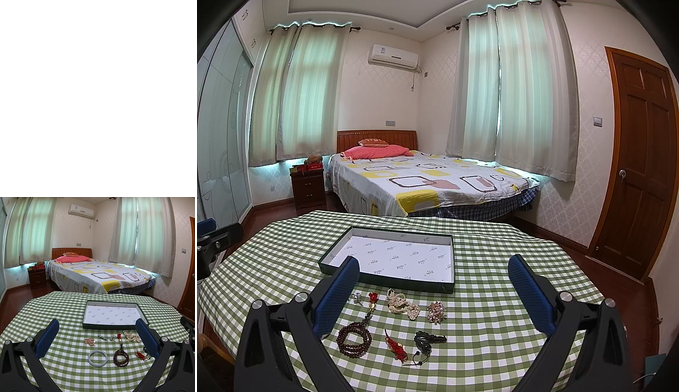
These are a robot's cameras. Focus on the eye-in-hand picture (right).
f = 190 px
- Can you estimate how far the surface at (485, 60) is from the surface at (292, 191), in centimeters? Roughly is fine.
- about 306 cm
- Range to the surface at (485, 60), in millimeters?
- about 1599 mm
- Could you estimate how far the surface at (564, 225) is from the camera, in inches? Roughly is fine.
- about 56 in
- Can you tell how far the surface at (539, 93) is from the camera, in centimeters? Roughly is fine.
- about 127 cm
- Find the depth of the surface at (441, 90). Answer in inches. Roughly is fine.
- about 95 in
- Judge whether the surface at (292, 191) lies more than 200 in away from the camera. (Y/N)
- N
